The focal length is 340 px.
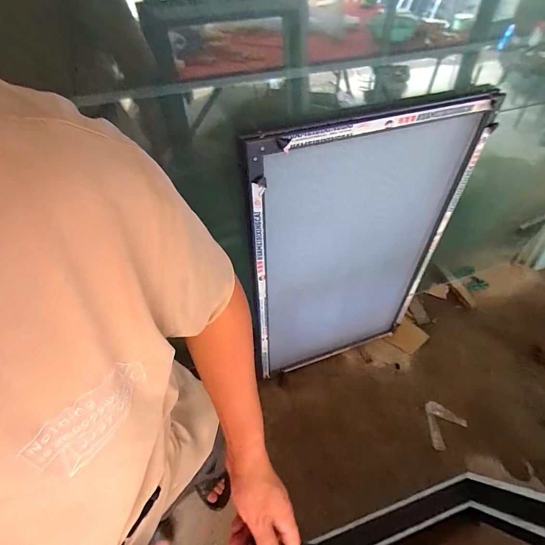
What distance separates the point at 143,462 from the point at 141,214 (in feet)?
0.821

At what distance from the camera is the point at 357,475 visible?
4.500 feet

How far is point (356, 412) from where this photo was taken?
1.509 meters

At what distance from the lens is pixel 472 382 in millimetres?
1540

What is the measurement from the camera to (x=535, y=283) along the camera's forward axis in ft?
6.224

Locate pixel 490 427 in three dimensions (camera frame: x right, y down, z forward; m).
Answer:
(0.954, 0.680, 1.479)

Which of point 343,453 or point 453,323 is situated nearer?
point 343,453

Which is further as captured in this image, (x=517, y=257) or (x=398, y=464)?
(x=517, y=257)

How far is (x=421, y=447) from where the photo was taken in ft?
4.635

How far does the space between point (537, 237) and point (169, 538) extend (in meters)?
2.306

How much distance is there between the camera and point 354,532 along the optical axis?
120.8 cm

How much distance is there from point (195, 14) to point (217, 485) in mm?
2072

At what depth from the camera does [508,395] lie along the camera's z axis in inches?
60.34

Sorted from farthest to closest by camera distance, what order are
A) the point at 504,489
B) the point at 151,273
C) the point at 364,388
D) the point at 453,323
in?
the point at 453,323
the point at 364,388
the point at 504,489
the point at 151,273

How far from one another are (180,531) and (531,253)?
2.206m

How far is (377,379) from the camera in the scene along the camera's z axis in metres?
1.576

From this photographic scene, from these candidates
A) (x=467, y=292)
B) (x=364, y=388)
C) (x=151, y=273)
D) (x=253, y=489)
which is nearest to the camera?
(x=151, y=273)

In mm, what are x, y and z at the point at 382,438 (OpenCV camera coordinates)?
(470, 712, 1451)

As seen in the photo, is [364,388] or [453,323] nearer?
[364,388]

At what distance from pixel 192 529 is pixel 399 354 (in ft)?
3.726

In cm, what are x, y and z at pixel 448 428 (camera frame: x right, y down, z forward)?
(75.4, 66.8, 144.4)

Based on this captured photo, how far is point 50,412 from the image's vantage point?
0.215 meters

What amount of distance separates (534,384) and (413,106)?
4.818ft
